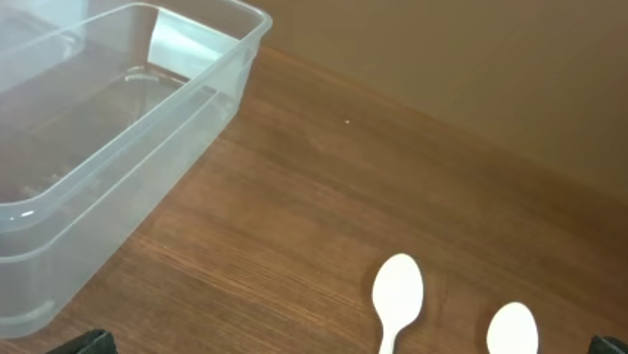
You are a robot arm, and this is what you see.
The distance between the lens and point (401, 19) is 22 in.
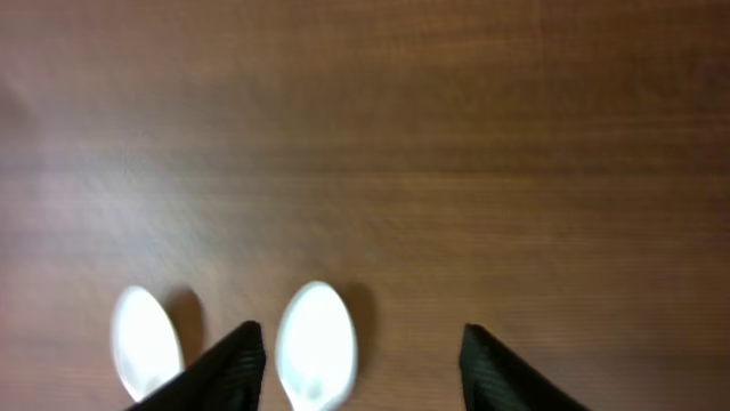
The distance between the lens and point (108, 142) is 9 in.
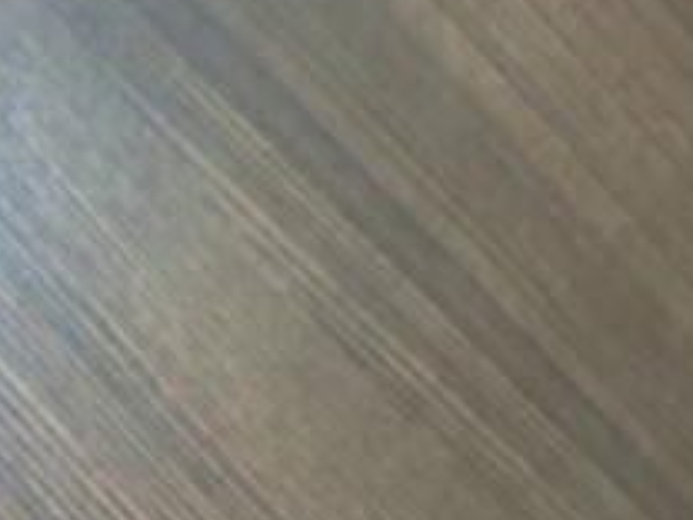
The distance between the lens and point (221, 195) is 11 in.
